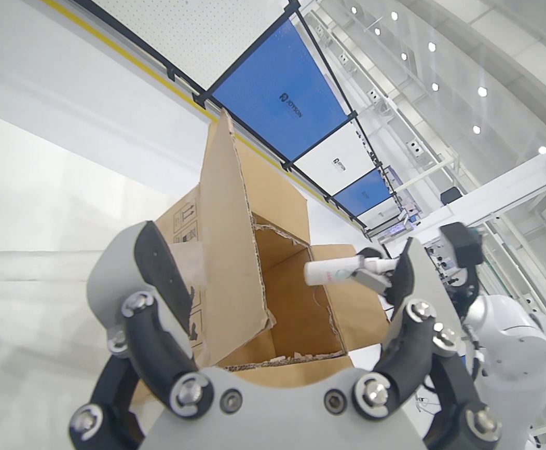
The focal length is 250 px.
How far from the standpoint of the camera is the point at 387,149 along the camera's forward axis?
23.096 feet

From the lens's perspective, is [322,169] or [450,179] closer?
[322,169]

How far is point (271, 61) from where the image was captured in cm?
216.4

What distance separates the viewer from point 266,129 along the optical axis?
9.159 feet

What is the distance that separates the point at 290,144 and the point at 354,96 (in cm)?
529.8

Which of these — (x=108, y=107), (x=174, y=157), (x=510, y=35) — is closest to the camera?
(x=108, y=107)

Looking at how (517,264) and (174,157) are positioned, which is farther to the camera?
(517,264)

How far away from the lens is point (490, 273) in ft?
21.375

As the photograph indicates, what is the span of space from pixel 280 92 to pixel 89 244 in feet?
8.228

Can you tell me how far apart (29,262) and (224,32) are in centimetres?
223.8

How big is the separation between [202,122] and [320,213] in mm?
2067

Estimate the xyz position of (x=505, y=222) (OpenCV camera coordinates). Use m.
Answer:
(5.955, -0.059, 5.880)

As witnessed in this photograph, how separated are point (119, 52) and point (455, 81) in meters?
7.733

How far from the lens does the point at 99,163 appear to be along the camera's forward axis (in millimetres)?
1176

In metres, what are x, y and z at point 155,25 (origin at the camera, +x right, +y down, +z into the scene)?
(-0.855, -1.451, 1.754)

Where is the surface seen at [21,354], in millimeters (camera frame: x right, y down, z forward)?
(-256, 131, 240)

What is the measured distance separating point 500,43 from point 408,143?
2875 millimetres

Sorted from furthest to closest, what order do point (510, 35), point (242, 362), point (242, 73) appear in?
point (510, 35) → point (242, 73) → point (242, 362)

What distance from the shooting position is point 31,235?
11.76 inches

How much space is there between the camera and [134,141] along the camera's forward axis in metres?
1.431

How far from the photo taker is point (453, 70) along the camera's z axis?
237.19 inches

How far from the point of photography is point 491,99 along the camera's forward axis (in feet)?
17.947

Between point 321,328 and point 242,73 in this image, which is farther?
point 242,73
